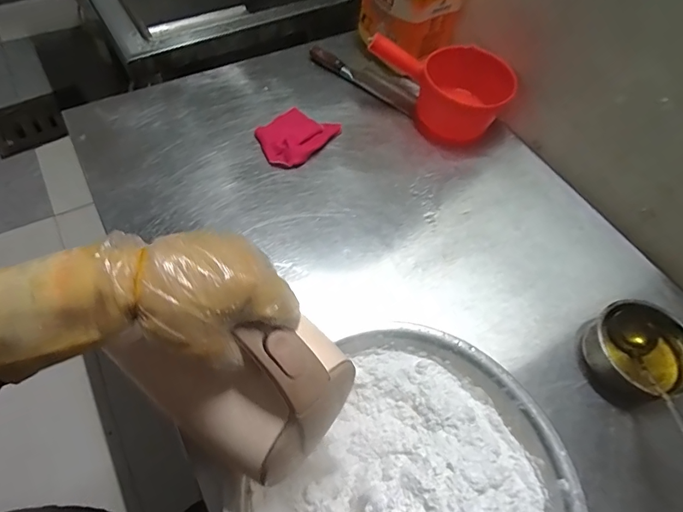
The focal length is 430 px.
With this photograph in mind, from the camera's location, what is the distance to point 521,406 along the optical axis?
52.5 cm

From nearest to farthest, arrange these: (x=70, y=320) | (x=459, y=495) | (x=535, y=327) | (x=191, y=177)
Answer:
(x=70, y=320), (x=459, y=495), (x=535, y=327), (x=191, y=177)

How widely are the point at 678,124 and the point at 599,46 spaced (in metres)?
0.185

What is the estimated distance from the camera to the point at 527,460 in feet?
1.716

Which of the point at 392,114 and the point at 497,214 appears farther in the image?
the point at 392,114

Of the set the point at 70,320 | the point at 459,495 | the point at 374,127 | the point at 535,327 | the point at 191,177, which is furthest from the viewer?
the point at 374,127

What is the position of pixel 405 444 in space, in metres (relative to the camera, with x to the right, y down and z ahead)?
(0.072, 0.216, 0.504)

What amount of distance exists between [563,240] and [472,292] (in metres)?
0.205

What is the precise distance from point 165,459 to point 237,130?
25.44 inches

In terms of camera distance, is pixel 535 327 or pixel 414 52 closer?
pixel 535 327

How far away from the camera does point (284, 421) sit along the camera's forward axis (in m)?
0.332

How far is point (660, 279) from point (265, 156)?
2.332ft

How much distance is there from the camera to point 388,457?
19.75 inches

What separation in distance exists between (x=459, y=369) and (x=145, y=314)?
0.404 m

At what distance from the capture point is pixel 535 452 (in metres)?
0.508

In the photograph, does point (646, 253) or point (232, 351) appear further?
point (646, 253)

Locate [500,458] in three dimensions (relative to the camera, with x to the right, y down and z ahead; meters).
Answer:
(0.183, 0.236, 0.520)

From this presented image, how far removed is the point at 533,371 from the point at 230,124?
69.2cm

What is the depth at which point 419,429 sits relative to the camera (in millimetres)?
510

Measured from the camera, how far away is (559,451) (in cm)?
49.7

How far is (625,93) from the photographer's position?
714 millimetres

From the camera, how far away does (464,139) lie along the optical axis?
2.966ft

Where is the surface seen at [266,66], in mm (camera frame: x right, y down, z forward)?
(-168, -419, 942)
